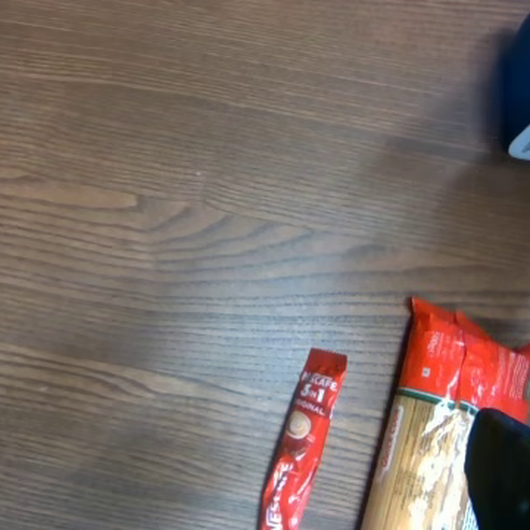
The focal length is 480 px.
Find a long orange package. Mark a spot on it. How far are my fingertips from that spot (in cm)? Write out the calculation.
Where the fingertips would meet: pixel (204, 435), depth ≈ 9.5 cm
Long orange package: pixel (286, 493), depth ≈ 30.5 cm
Forward = object depth − fingertip depth = 30.5 − 9.5 = 21.0 cm
Right of the fingertips ≈ 5.1 cm
Down from the fingertips ≈ 11.2 cm
Distance = √(forward² + right² + down²) = √(21.0² + 5.1² + 11.2²) = 24.3 cm
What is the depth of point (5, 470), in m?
0.31
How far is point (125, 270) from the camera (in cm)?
34.2
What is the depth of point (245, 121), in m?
0.37
